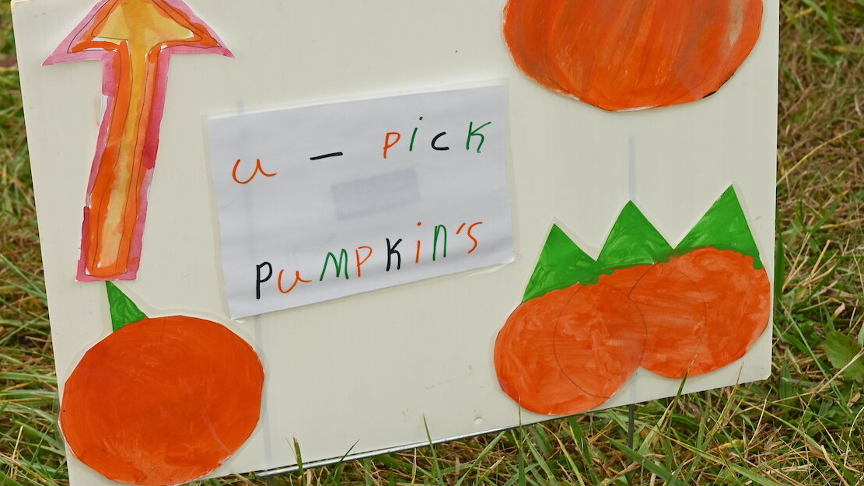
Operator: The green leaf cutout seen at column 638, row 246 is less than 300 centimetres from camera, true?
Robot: Yes.
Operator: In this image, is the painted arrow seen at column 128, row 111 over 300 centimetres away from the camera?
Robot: No.
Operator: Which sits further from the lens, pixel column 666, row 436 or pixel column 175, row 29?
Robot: Pixel column 666, row 436.
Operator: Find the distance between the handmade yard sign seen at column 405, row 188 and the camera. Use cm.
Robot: 153 centimetres.
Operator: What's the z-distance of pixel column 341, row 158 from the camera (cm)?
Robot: 150 centimetres.
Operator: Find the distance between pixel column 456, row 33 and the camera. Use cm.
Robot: 149 centimetres.
